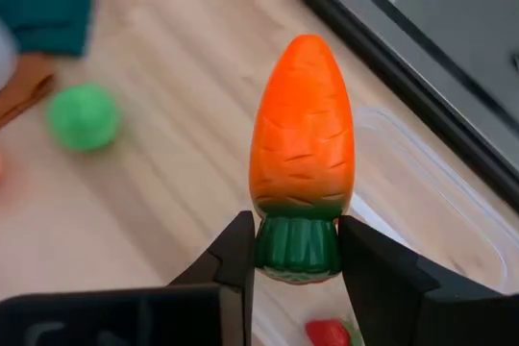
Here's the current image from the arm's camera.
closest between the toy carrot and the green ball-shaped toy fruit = toy carrot
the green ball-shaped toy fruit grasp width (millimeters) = 49
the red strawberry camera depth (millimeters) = 229
